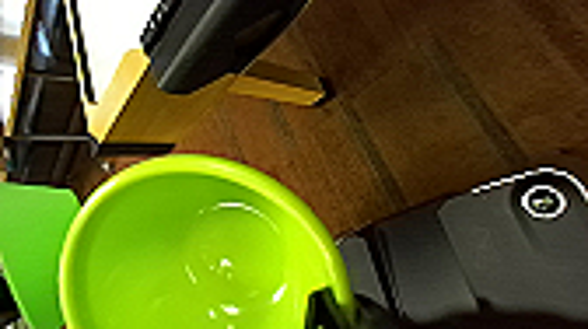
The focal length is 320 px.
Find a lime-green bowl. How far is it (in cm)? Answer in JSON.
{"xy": [201, 250], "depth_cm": 17.5}
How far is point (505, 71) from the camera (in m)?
0.80
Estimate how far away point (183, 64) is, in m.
0.34
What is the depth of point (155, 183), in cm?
14.9
